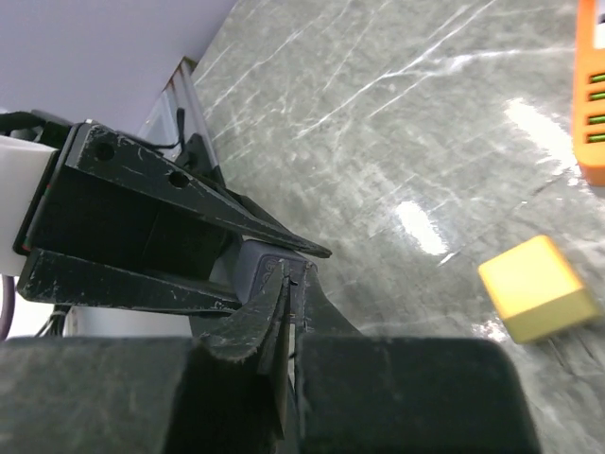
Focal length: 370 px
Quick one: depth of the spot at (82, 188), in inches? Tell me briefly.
Measured from the camera, the spot at (82, 188) is 6.5 inches away.
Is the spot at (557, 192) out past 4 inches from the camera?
Yes.
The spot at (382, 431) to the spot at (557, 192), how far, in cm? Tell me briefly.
The straight-line distance between the spot at (382, 431) and the spot at (557, 192) is 22.9 centimeters.
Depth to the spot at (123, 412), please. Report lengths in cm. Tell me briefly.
The distance from the camera to the spot at (123, 412) is 3.0 centimeters.
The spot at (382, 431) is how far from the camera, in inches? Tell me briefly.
From where the picture was taken, the spot at (382, 431) is about 1.1 inches away.
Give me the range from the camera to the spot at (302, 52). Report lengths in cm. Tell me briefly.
From where the picture was taken, the spot at (302, 52) is about 40.7 centimeters away.
